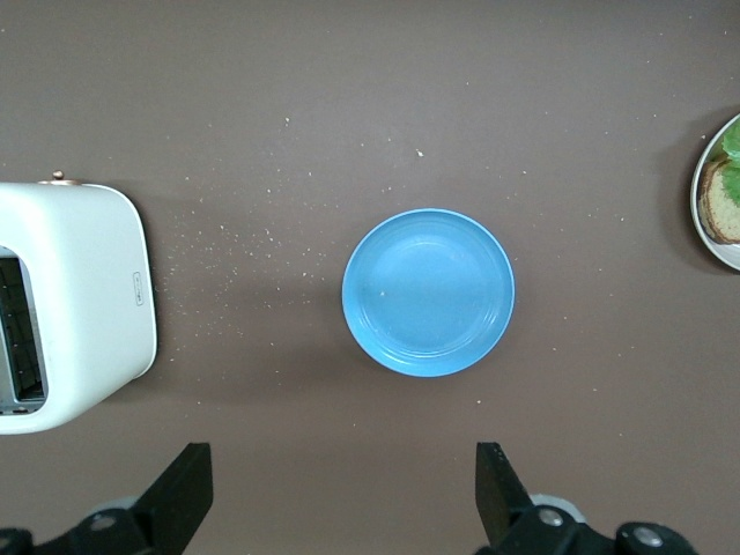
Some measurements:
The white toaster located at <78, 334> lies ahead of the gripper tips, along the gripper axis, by 229 millimetres.
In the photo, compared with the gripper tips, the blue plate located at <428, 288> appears higher.
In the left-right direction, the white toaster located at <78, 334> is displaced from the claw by 252 millimetres to the left.
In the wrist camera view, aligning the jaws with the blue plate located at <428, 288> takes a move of 74 millimetres to the right and 22 millimetres up.
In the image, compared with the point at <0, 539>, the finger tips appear higher.
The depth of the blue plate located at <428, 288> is 532 millimetres.
